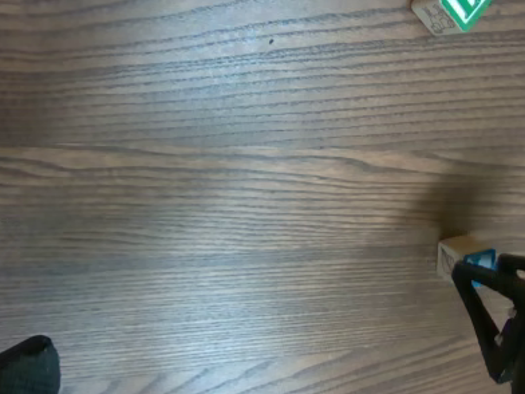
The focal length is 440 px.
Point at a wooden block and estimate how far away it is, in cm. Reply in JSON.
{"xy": [460, 247], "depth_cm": 33.5}
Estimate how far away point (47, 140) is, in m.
0.244
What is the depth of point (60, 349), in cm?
28.1
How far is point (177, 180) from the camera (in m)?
0.273
